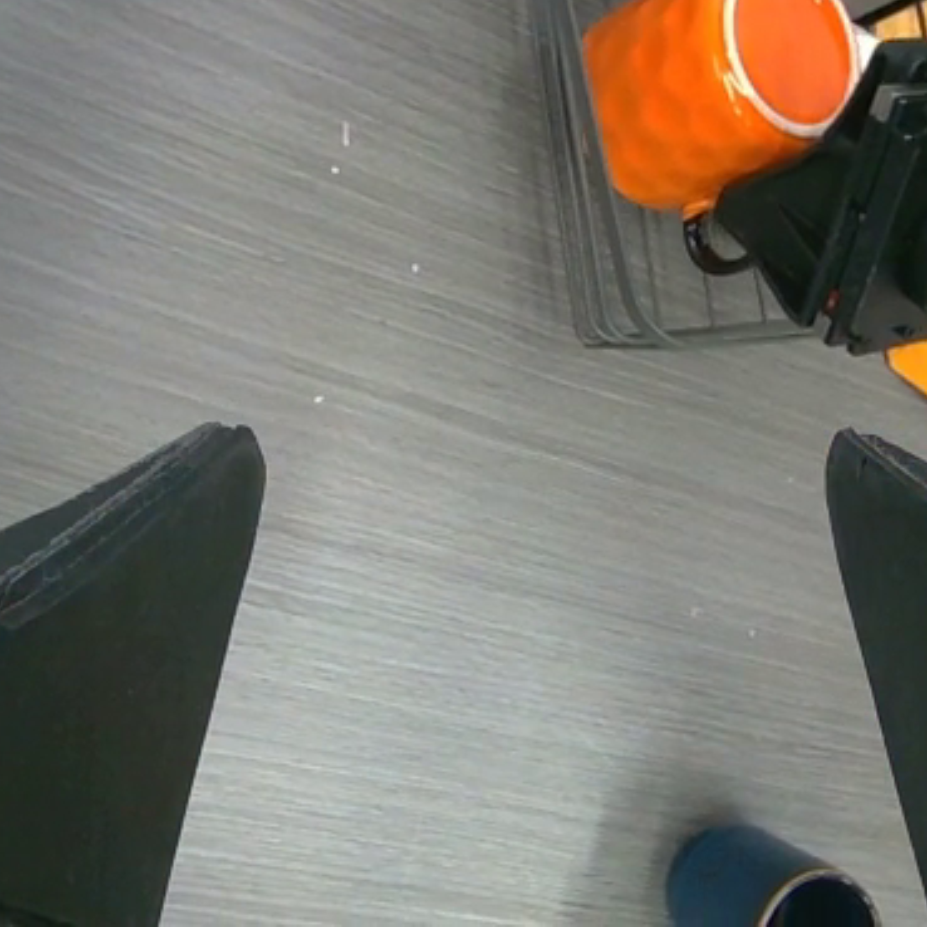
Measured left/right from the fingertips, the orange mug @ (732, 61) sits 6.3 cm to the right.
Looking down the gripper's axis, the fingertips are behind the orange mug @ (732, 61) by 20.8 cm.
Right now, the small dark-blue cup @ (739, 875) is 33.6 cm from the gripper tips.
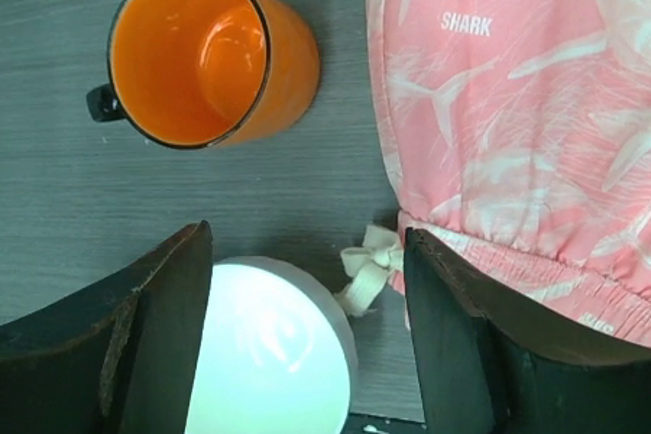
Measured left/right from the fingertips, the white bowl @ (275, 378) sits 1.9 cm to the left.
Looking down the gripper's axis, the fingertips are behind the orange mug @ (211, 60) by 19.7 cm.
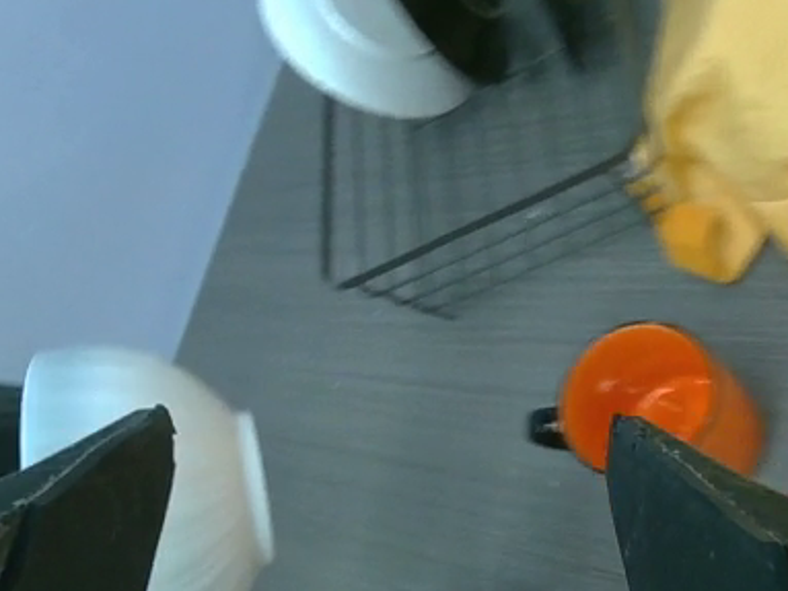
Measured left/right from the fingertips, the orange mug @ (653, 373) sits 15.3 cm to the right.
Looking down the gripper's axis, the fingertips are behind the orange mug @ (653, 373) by 20.7 cm.
